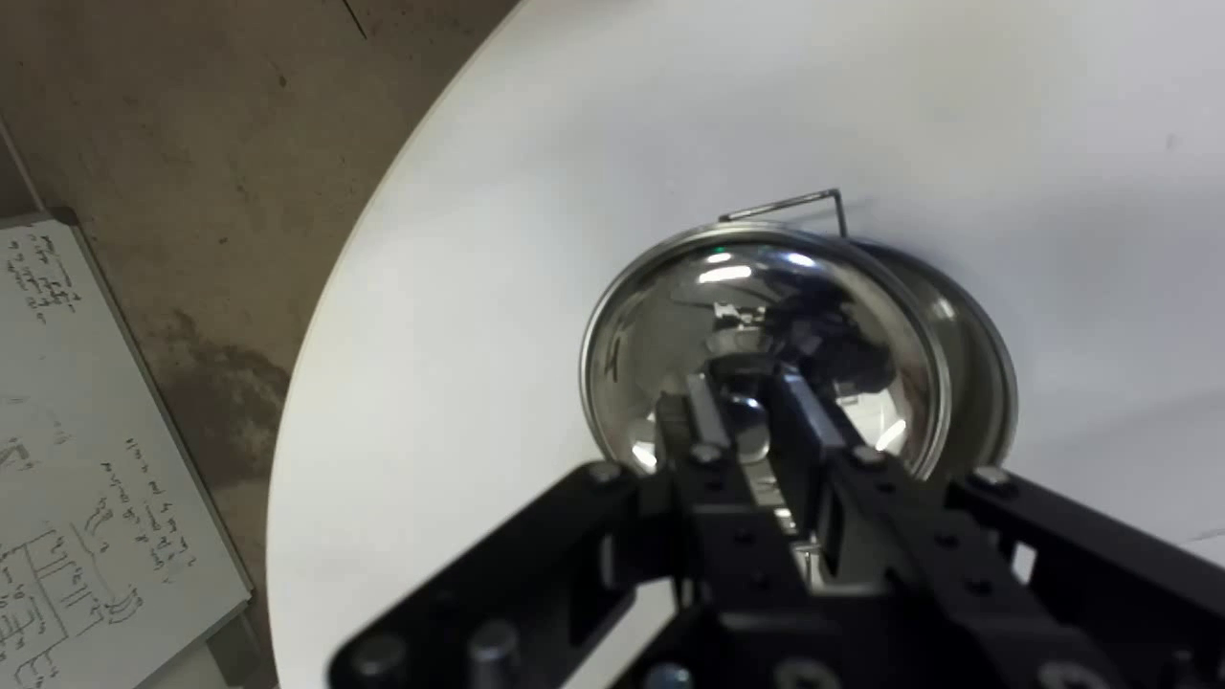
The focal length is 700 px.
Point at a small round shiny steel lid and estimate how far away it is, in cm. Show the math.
Position in the image: (746, 288)
Endpoints: (584, 344), (942, 350)
Size in pixels = sqrt((942 - 584)^2 + (350 - 344)^2) = 358 px
Actual size ≈ 9.4 cm
Depth = focal length * actual size / size in pixels = 700 * 9.4 / 358 = 18.4 cm
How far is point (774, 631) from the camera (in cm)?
7.9
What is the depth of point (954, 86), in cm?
19.9
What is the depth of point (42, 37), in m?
1.29
